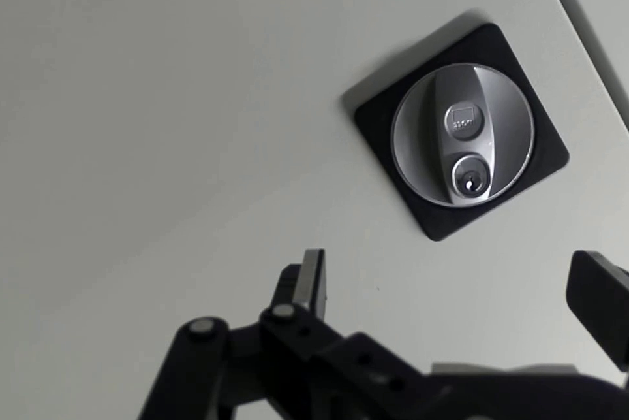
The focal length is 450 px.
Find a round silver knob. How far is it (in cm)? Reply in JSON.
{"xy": [462, 138], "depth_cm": 22.5}
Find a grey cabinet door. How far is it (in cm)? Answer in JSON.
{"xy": [141, 170], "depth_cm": 24.5}
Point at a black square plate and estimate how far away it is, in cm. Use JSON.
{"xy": [382, 115], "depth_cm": 23.6}
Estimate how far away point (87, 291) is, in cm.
25.9
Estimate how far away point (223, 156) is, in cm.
24.3
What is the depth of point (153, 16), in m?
0.23
